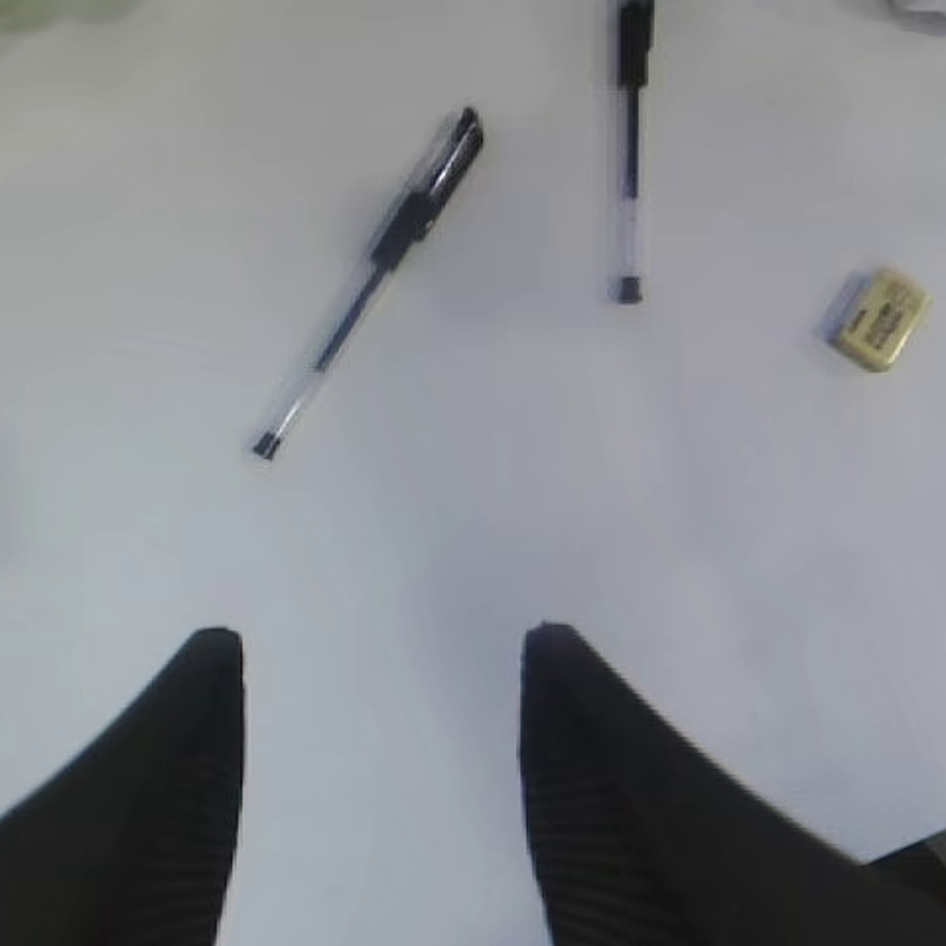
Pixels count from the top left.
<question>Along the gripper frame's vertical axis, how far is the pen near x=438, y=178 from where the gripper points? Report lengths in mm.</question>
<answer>up 35</answer>
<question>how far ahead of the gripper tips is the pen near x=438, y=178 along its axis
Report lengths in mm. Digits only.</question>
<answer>262</answer>
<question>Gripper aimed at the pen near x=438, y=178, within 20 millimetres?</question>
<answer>no</answer>
